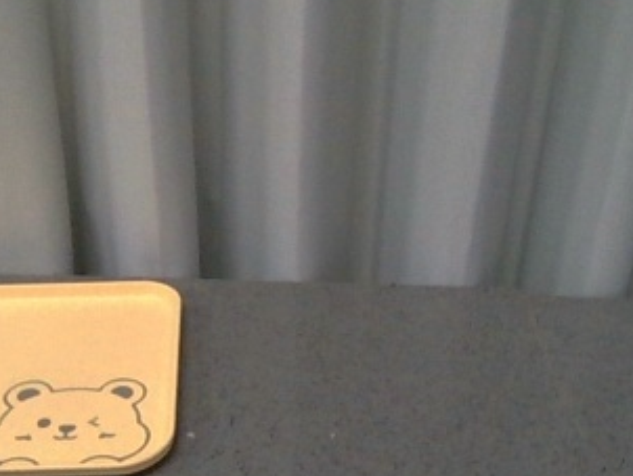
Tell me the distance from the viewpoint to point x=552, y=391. 59.3 centimeters
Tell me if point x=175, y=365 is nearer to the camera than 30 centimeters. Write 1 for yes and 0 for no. 0
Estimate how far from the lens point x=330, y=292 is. 72.2 centimeters
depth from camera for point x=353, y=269 77.0 centimeters
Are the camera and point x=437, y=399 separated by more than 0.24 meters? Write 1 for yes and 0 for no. 1
